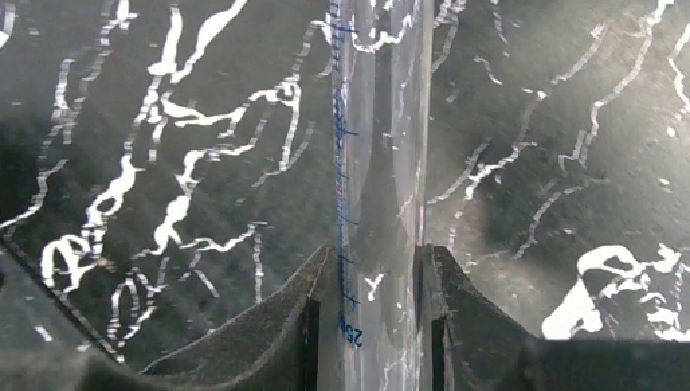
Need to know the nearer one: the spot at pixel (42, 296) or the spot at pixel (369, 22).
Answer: the spot at pixel (369, 22)
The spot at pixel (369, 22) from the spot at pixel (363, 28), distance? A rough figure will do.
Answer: 2 millimetres
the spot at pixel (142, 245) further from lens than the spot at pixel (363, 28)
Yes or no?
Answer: yes
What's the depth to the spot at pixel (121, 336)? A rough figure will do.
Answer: 314 millimetres
